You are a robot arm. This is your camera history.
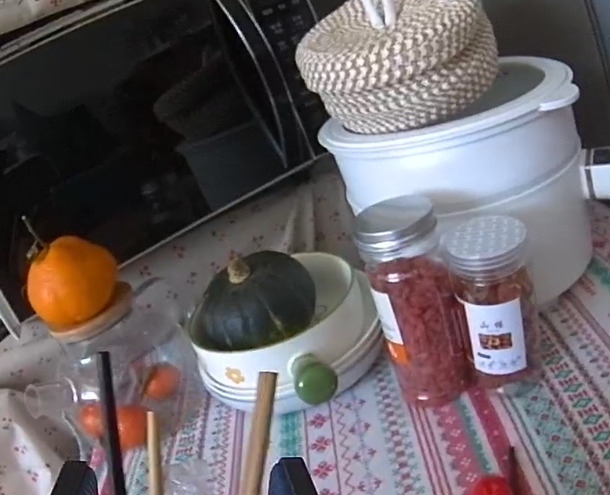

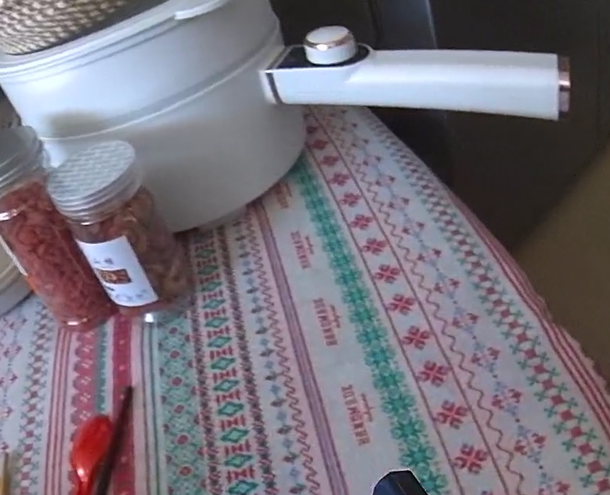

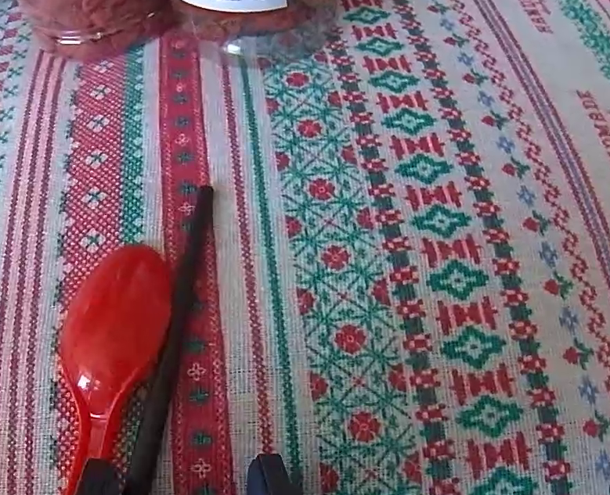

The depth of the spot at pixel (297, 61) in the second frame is 40 cm.
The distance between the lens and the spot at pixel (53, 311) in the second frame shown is 39 cm.
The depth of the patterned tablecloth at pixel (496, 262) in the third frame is 15 cm.
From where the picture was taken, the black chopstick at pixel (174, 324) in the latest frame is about 14 cm away.
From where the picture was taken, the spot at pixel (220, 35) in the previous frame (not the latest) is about 36 cm away.
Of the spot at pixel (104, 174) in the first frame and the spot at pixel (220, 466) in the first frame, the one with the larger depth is the spot at pixel (104, 174) in the first frame.
